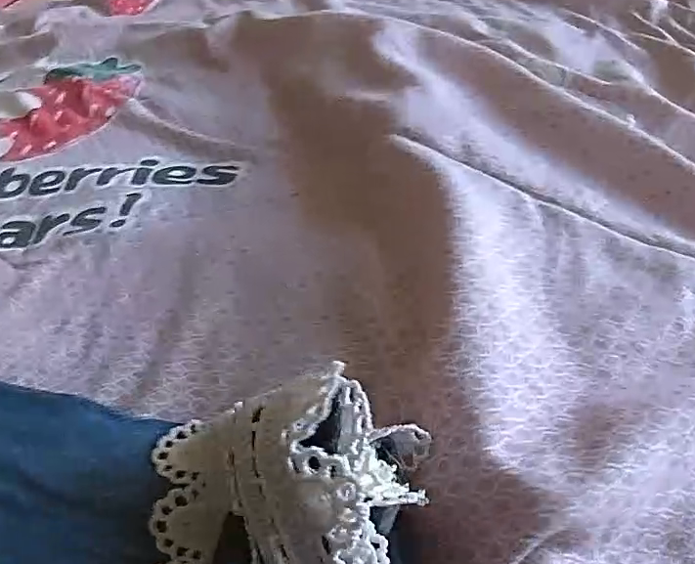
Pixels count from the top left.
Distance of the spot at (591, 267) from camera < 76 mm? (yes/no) No.
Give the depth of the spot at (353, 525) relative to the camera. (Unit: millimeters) Estimated at 82 mm.
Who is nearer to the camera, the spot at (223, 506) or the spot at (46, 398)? That's the spot at (223, 506).
